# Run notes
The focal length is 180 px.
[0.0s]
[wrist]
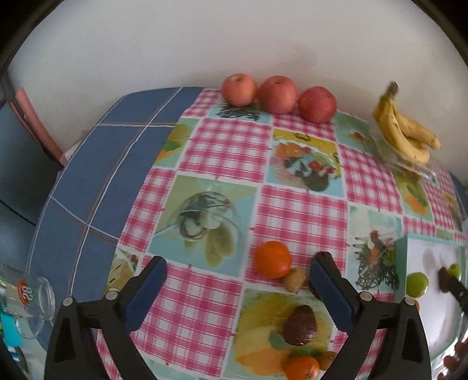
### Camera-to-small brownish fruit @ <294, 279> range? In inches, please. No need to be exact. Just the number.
6

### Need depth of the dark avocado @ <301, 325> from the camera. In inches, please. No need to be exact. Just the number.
5

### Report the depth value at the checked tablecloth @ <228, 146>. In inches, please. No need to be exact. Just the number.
10

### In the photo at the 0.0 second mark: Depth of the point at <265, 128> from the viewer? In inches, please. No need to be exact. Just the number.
11

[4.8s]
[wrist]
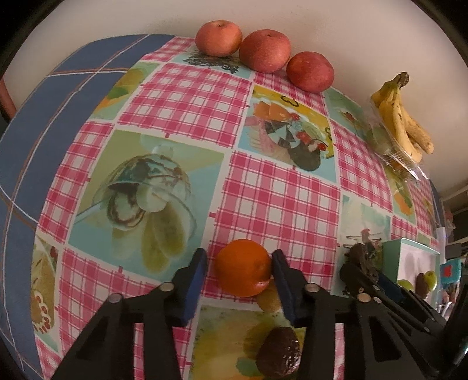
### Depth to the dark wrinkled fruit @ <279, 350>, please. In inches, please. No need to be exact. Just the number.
4

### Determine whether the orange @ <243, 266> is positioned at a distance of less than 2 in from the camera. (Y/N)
N

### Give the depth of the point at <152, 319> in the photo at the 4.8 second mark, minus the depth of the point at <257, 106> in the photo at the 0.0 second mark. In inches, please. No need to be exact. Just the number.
-11

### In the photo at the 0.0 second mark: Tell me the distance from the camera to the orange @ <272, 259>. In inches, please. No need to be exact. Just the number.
7

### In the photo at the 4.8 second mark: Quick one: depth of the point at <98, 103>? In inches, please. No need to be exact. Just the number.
5

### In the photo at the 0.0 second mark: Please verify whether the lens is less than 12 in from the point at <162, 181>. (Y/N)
Y

